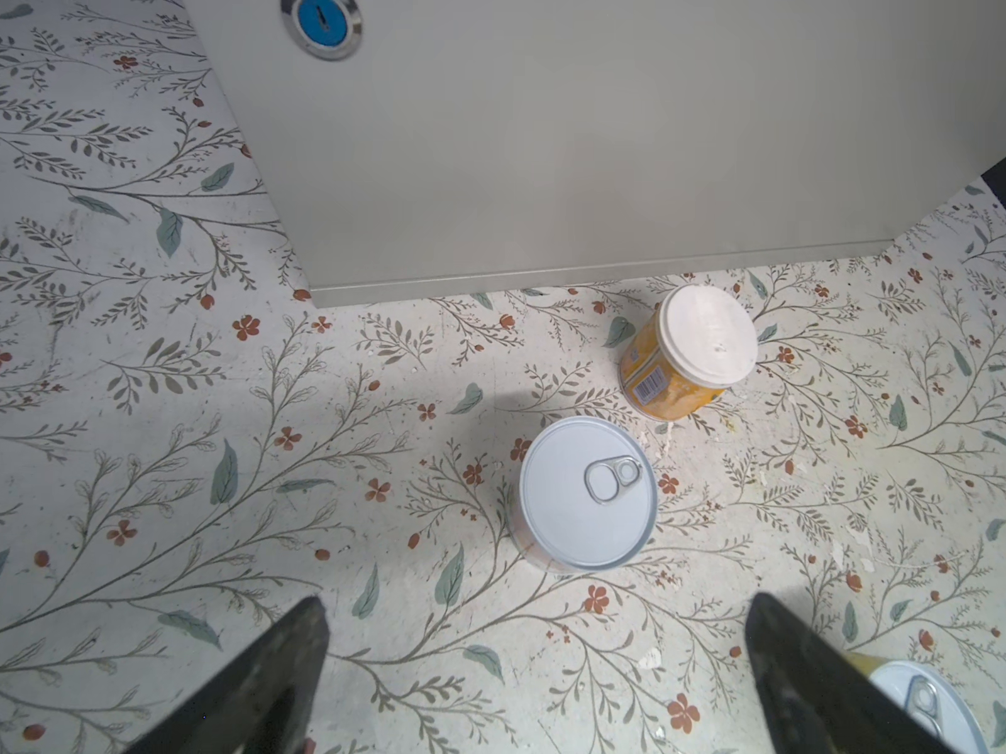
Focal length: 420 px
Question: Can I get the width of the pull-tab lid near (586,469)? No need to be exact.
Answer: about 3 inches

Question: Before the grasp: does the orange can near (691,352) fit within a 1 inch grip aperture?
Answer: no

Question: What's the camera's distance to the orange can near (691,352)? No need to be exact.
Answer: about 10 inches

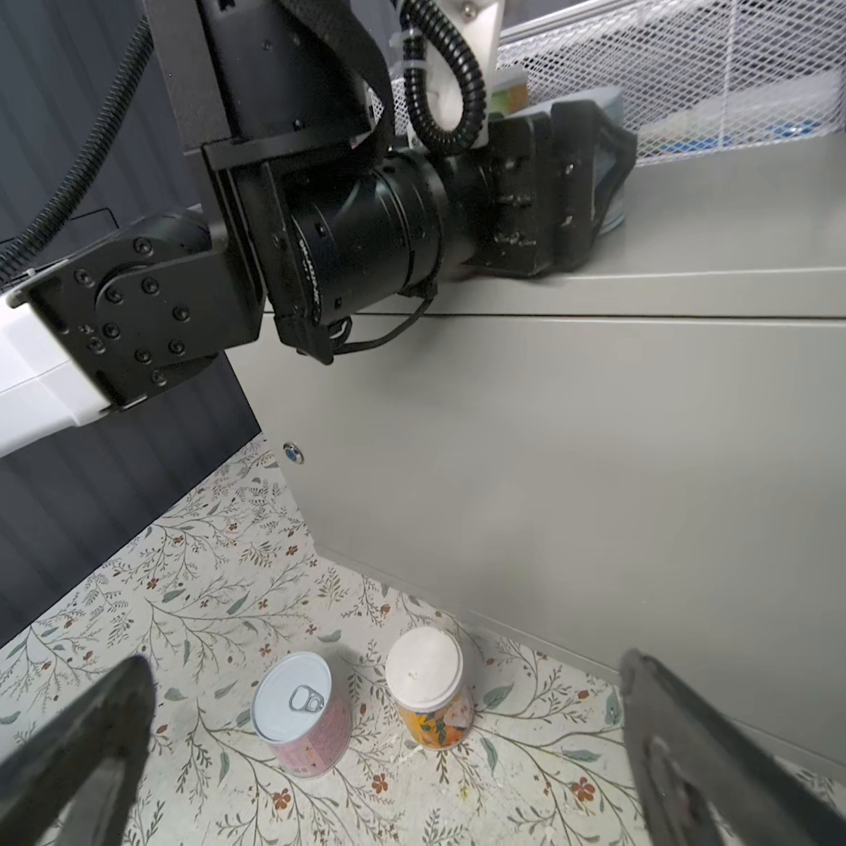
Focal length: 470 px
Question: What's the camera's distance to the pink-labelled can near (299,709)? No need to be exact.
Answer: about 16 inches

